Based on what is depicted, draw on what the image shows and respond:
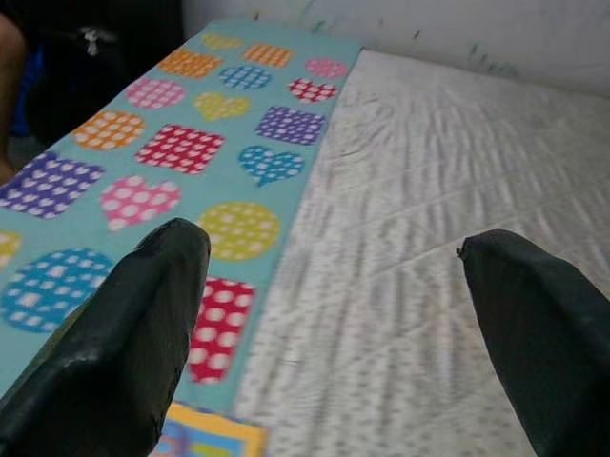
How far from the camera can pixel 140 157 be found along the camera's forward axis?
706 mm

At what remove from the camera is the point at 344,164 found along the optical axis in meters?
0.764

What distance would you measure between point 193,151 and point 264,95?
27.7 centimetres

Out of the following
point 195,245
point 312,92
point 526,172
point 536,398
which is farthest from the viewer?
point 312,92

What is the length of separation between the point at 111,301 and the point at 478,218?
2.339 ft

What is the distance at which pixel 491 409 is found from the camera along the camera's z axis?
1.453 ft

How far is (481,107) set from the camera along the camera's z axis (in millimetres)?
1036

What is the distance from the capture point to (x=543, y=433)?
2.82 inches

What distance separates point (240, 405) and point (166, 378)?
1.249ft

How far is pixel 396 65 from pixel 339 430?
106.5 centimetres

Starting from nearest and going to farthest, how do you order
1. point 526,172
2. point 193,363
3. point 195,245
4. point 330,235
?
point 195,245 < point 193,363 < point 330,235 < point 526,172

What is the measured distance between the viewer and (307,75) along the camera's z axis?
3.387 feet

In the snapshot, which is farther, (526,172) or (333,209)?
(526,172)

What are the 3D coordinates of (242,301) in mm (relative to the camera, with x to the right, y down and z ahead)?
(-81, 99, 510)

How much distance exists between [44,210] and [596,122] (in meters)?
1.305

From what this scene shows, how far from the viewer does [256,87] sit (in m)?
0.948

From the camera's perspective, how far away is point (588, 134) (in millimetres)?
1001

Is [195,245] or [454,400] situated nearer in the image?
[195,245]

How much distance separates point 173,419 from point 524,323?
40.1 cm

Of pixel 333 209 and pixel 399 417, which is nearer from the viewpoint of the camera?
pixel 399 417

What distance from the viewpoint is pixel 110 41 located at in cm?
106.3

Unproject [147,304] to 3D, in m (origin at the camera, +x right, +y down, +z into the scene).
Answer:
(-0.026, 0.013, 0.065)

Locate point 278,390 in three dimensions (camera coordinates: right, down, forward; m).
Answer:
(-0.029, 0.184, 0.433)
